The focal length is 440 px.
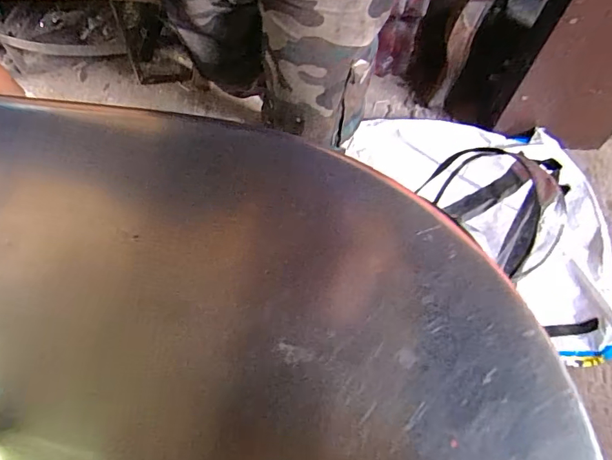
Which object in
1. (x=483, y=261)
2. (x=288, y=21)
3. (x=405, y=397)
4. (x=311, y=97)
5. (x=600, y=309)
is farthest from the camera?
(x=600, y=309)

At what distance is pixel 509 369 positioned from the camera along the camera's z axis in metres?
0.227

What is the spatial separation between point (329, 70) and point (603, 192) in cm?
91.1

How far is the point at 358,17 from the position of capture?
534mm

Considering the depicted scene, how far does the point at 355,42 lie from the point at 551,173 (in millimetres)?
445

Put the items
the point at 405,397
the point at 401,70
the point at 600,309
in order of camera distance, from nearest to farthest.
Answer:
the point at 405,397 < the point at 600,309 < the point at 401,70

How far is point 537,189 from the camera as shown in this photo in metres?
0.784

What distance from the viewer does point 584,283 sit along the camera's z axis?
3.464ft

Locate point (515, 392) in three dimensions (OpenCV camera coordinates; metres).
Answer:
(0.097, 0.075, 0.223)

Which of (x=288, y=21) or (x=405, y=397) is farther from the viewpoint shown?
(x=288, y=21)

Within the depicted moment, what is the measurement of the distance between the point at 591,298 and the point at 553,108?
464 mm

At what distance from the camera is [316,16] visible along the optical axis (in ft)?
1.727

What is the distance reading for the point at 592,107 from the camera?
1.143m

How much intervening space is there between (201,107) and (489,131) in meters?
0.785

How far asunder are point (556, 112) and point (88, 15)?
4.640 feet

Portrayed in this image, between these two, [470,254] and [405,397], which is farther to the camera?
[470,254]

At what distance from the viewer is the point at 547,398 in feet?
0.741

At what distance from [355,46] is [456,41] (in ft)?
1.908

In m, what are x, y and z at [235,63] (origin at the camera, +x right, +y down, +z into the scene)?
(-0.120, -0.282, 0.723)

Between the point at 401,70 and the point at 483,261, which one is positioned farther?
the point at 401,70

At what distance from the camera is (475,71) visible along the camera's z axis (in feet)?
4.327

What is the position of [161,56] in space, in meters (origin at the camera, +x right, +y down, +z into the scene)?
(-0.449, -0.536, 1.299)

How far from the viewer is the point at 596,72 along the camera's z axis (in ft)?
3.171
